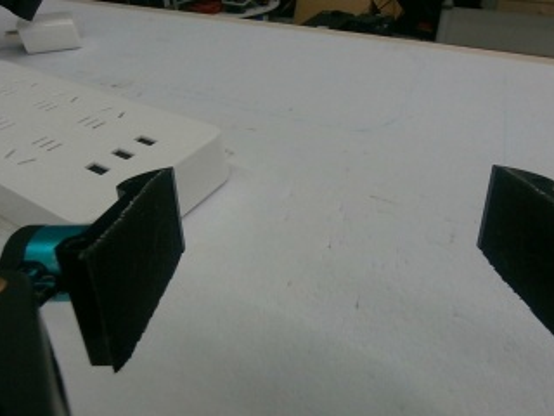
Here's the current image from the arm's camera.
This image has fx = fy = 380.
What distance separates the spot at pixel (54, 396) from the camera?
1: 3 centimeters 2: 5 centimeters
2
How far is the spot at pixel (40, 61) from where the picture was taken?
1: 38 centimeters 2: 58 centimeters 3: 90 centimeters
1
The spot at pixel (75, 295) — depth?
1: 7 centimeters 2: 11 centimeters
1
The spot at pixel (83, 144) — depth?
1: 60 centimeters 2: 41 centimeters 3: 19 centimeters 4: 28 centimeters
3
I'd like the distance from the camera to the spot at pixel (348, 75).
1: 7 centimeters 2: 15 centimeters 3: 33 centimeters
3
camera to the spot at pixel (392, 172) longer than camera to the spot at pixel (355, 314)?
1: No 2: Yes
2
For the log: distance between the spot at pixel (355, 314) and the spot at pixel (392, 172)?
1: 35 centimeters 2: 19 centimeters 3: 5 centimeters 4: 10 centimeters
4
In three-dimensional space, how far apart are the spot at pixel (348, 75) and the spot at pixel (40, 61)?
1: 58 centimeters 2: 15 centimeters 3: 8 centimeters 4: 30 centimeters
4
